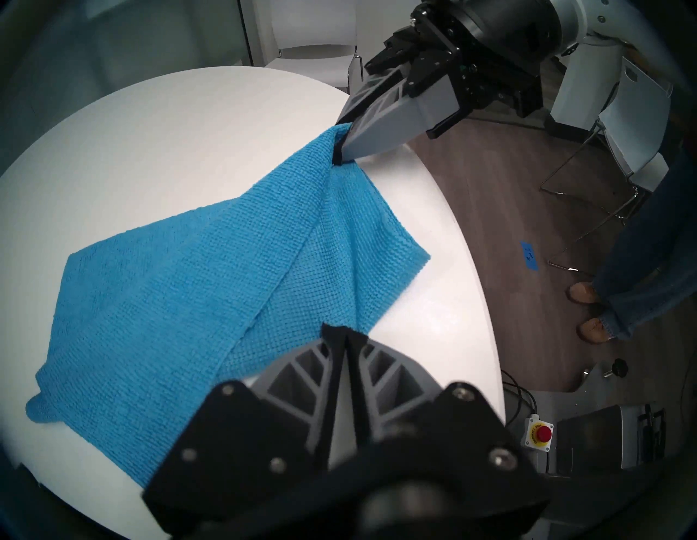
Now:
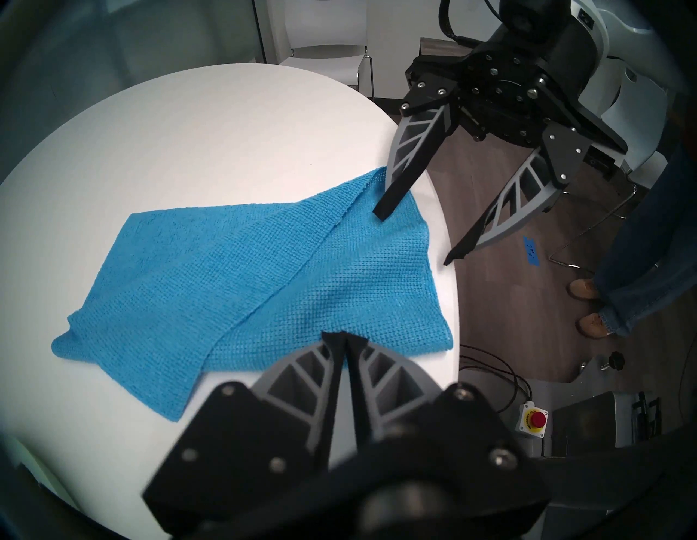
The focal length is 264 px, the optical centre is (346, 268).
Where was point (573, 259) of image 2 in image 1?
[572, 263]
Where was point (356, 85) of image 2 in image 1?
[346, 87]
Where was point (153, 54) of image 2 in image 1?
[135, 58]
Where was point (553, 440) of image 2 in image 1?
[557, 452]
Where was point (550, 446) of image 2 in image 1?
[555, 460]
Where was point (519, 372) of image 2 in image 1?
[521, 383]
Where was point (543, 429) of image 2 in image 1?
[548, 443]
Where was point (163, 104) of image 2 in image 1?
[135, 115]
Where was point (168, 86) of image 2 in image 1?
[142, 94]
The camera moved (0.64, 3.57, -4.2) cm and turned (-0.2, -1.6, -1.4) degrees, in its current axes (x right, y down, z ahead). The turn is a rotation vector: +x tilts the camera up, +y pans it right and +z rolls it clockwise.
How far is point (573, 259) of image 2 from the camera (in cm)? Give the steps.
Same point in image 1: (572, 263)
Lens distortion: too large to triangulate
Depth ≈ 103.7 cm
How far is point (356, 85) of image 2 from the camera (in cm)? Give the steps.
Same point in image 1: (346, 87)
Lens distortion: too large to triangulate
Depth ≈ 116.4 cm
